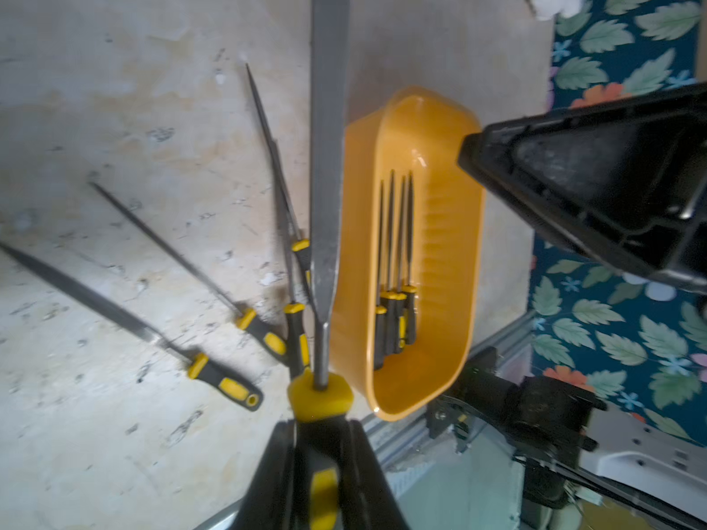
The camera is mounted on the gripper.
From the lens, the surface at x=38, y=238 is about 13.3 cm away.
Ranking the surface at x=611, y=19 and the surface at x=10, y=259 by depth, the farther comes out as the surface at x=611, y=19.
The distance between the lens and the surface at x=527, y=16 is 49.4 cm.
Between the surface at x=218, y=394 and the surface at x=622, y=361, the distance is 72.3 cm.
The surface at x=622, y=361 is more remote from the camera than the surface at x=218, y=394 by 40.1 cm.
